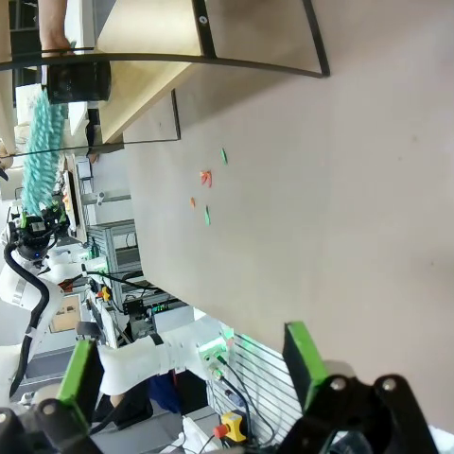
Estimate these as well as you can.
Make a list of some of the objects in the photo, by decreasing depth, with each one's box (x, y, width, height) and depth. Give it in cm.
1. cardboard box: [49, 295, 32, 38], 319.0 cm
2. orange scrap: [201, 170, 11, 17], 62.3 cm

